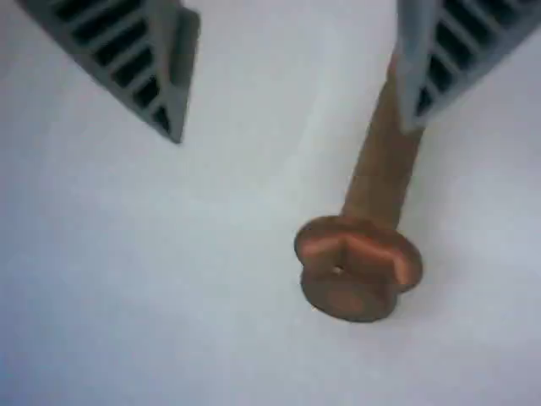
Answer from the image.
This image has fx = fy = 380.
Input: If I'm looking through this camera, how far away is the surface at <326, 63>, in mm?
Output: Its depth is about 145 millimetres.
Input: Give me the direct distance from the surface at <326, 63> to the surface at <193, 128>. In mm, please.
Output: It's about 55 millimetres.
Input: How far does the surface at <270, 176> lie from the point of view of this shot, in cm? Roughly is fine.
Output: Roughly 16 centimetres from the viewpoint.
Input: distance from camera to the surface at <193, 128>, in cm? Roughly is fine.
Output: Depth: 15 centimetres.
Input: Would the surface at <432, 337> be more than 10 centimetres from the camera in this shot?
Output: Yep
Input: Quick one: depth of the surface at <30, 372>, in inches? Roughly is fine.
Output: Estimated at 7 inches.
